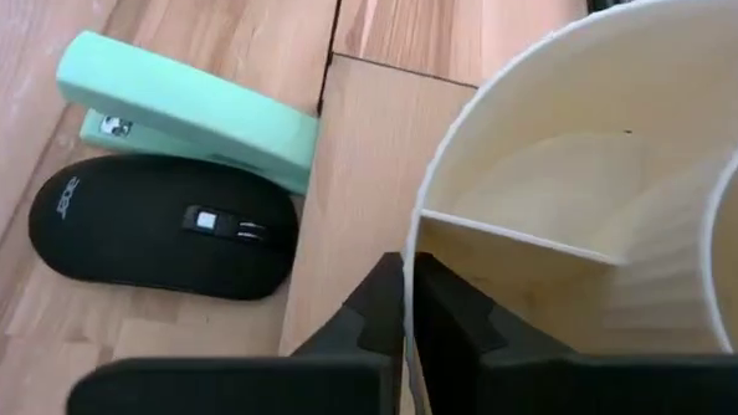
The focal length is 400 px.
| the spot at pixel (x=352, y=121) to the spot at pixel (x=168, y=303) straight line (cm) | 11.9 |
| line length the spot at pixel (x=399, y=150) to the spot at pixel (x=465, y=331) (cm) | 13.3 |
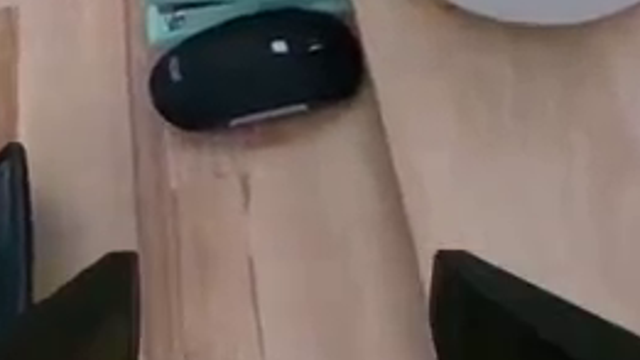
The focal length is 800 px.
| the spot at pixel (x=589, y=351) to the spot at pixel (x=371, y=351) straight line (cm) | 30.0 |
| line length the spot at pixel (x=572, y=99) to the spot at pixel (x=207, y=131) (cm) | 18.0 |
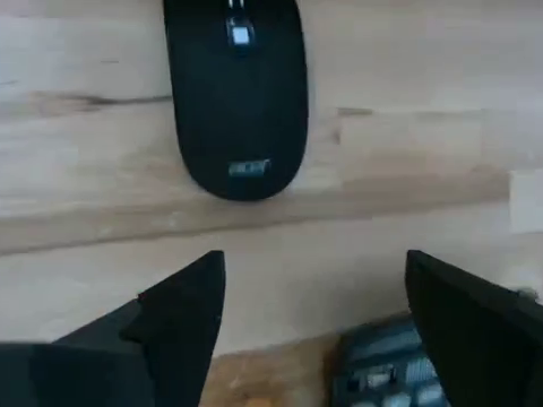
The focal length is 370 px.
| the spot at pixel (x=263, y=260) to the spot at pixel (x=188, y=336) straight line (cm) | 13.6 |
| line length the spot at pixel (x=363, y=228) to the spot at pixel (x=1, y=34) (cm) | 20.5 |
